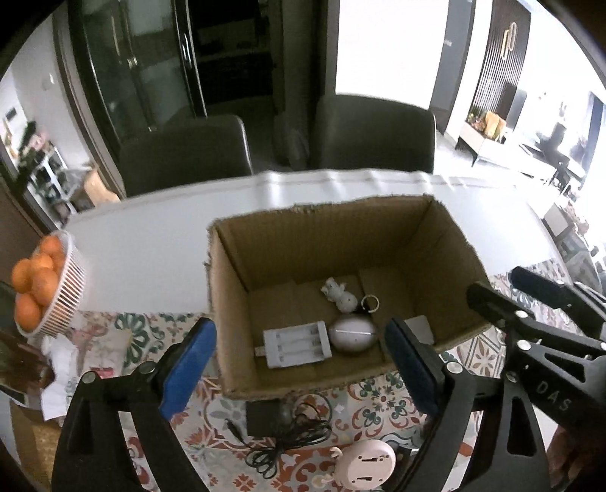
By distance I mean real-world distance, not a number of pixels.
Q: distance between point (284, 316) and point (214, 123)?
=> 43.2cm
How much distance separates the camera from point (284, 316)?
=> 29.4cm
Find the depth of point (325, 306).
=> 30.5cm
